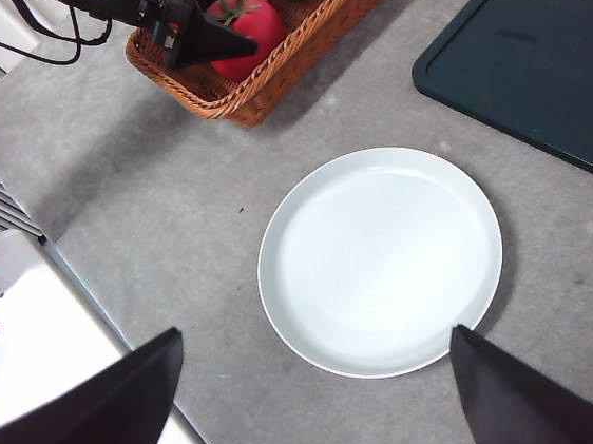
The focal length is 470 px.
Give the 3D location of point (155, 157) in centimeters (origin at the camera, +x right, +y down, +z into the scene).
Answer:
(-15.0, -6.9, 51.8)

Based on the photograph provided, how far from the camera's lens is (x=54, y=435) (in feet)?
0.25

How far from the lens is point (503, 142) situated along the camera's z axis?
37.3 centimetres

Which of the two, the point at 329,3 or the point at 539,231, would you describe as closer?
the point at 539,231

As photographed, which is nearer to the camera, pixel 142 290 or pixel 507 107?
pixel 507 107

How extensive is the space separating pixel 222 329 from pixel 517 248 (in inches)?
9.36

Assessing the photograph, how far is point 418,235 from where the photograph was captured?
0.36 metres

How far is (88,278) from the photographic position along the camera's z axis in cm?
47.4

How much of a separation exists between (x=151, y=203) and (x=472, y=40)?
34.3 cm

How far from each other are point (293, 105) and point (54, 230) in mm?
289

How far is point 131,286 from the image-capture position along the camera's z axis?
45.1 cm

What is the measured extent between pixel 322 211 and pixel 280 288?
0.246 feet

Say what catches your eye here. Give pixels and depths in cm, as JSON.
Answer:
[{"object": "white plate", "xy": [382, 262], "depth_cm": 36.4}, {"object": "tomato", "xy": [247, 23], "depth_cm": 44.2}]

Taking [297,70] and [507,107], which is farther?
[297,70]

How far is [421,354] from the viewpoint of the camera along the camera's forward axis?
31.8 centimetres

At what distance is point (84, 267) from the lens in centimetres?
48.3

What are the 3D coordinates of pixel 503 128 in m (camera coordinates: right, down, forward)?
(0.165, -0.075, 0.374)

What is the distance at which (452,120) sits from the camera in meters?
0.40
